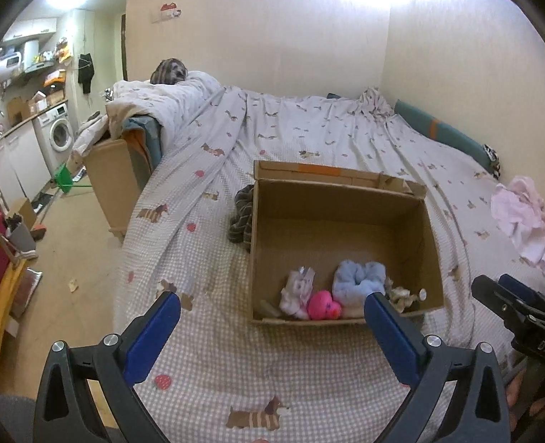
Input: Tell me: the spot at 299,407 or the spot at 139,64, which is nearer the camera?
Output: spot at 299,407
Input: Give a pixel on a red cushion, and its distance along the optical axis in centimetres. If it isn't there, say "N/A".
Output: N/A
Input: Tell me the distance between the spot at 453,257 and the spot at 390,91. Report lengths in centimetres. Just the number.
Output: 163.5
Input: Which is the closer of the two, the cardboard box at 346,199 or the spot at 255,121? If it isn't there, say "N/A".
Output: cardboard box at 346,199
